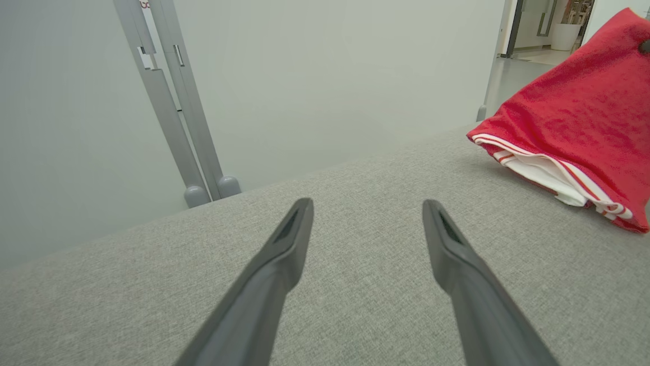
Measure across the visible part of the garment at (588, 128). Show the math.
Real span ≈ 18.9 cm
Edge pixels: (553, 191), (649, 21)
Span in the image = √((649 − 553)² + (191 − 21)²) = 195 px
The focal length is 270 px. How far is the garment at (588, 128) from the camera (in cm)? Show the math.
Depth = focal length × real span / span in the image = 270 × 18.9 / 195 = 26.2 cm
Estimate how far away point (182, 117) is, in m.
0.515
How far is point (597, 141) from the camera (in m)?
0.269
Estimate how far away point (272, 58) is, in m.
0.562
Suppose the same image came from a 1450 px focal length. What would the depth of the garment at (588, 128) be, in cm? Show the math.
Depth = focal length × real span / span in the image = 1450 × 18.9 / 195 = 140.5 cm
